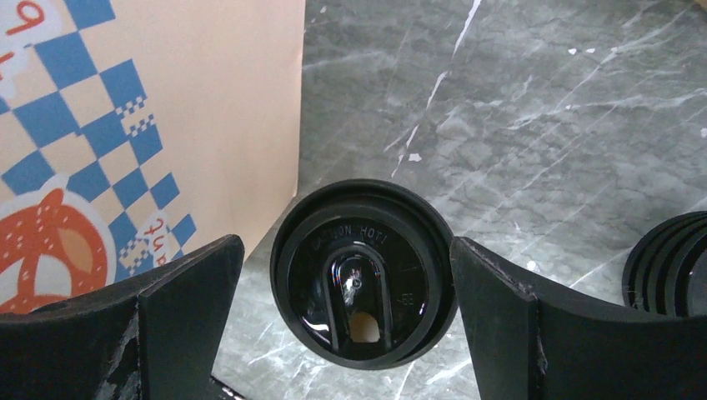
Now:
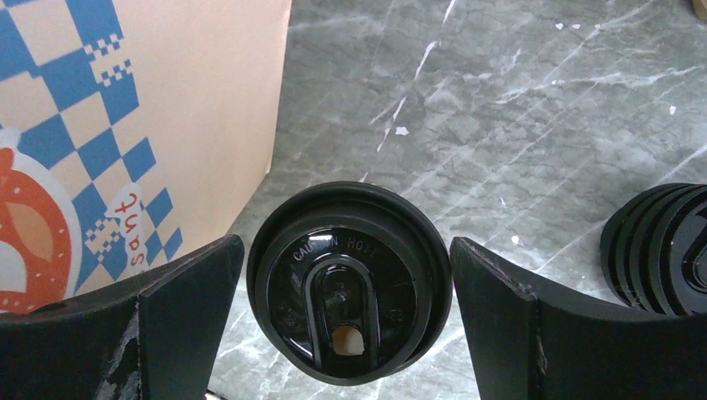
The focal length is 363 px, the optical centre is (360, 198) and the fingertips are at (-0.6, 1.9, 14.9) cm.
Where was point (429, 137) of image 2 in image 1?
[442, 163]
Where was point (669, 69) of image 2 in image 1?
[699, 90]
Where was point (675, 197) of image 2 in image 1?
[700, 226]
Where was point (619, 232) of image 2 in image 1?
[640, 261]
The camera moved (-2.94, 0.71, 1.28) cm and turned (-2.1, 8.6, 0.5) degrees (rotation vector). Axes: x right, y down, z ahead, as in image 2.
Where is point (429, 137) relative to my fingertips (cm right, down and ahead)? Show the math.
Same point in image 1: (442, 163)
Lens distortion: small
With the camera's turn undone = (442, 163) rotated by (2.1, -8.6, -0.5) degrees = (386, 150)
Parallax in x = 386 − 429 = -43 px
Pixels from centre = 386 − 360 = 26 px
Depth = (focal length × move right − pixels from centre × move ahead) / parallax = (363 × (-2.94) − 26 × 1.28) / (-43) = (-1067.22 − 33.28) / (-43) = -1100.5 / (-43) = 25.6 cm
Right of the camera = (x − centre x) × depth / focal length = (429 − 360) × 25.6 / 363 = 4.9 cm
Down from the camera = (y − centre y) × depth / focal length = (137 − 198) × 25.6 / 363 = -4.3 cm
From the fingertips = (right, down, depth) − fingertips = (4.9, -4.3, 25.6) − (-0.6, 1.9, 14.9) = (5.5, -6.2, 10.7) cm
Is that point where the fingertips would close? no
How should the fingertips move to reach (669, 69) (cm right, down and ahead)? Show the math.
Same point in image 1: (699, 90)
Lens distortion: small
With the camera's turn undone = (699, 90) rotated by (2.1, -8.6, -0.5) degrees = (611, 86)
Parallax in x = 611 − 669 = -58 px
Pixels from centre = 611 − 360 = 251 px
Depth = (focal length × move right − pixels from centre × move ahead) / parallax = (363 × (-2.94) − 251 × 1.28) / (-58) = (-1067.22 − 321.28) / (-58) = -1388.5 / (-58) = 23.9 cm
Right of the camera ≈ 20.7 cm
Down from the camera ≈ -8.6 cm
From the fingertips = (right, down, depth) − fingertips = (20.7, -8.6, 23.9) − (-0.6, 1.9, 14.9) = (21.3, -10.5, 9.0) cm
Is that point where the fingertips would close? no
